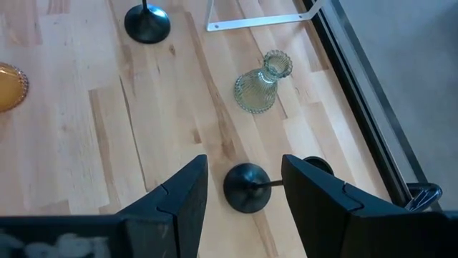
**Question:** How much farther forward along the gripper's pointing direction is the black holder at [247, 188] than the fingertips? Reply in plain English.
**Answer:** Roughly 16.7 cm ahead of the tips.

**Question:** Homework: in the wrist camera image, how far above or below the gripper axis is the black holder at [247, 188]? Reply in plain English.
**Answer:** Nudge it 12.9 cm down.

